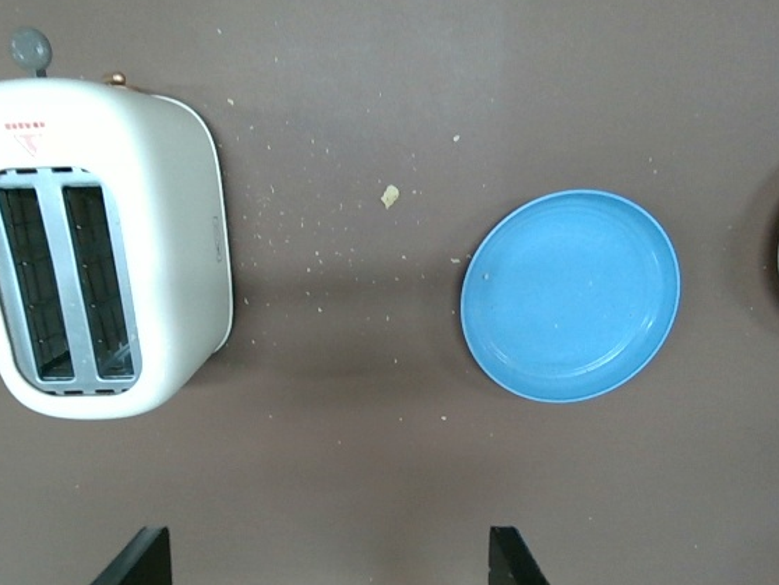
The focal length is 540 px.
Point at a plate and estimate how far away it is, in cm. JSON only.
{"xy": [571, 292], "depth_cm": 50.7}
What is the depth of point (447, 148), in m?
0.473
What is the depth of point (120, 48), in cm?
45.0
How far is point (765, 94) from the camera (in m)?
0.457
